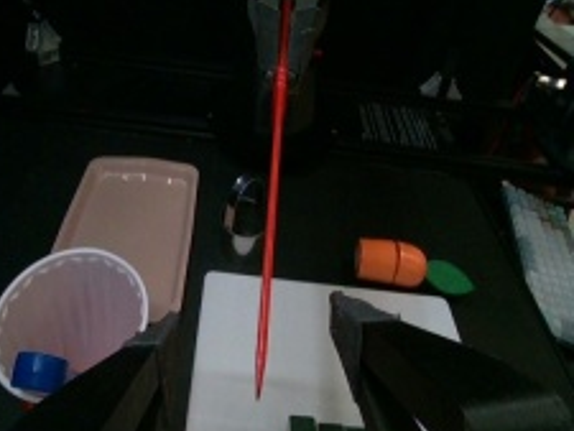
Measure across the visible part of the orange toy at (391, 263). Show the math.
True size ~ 9.3 cm
Endpoints: (354, 259), (428, 267)
Size in pixels = sqrt((428 - 354)**2 + (267 - 259)**2) = 74 px
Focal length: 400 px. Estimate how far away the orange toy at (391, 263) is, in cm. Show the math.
Distance = focal length * true size / size in pixels = 400 * 9.3 / 74 = 50.3 cm
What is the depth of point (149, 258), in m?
0.489
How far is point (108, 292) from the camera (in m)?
0.315
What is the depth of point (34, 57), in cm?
74.5
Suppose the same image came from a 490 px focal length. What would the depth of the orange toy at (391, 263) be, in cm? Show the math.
Distance = focal length * true size / size in pixels = 490 * 9.3 / 74 = 61.6 cm
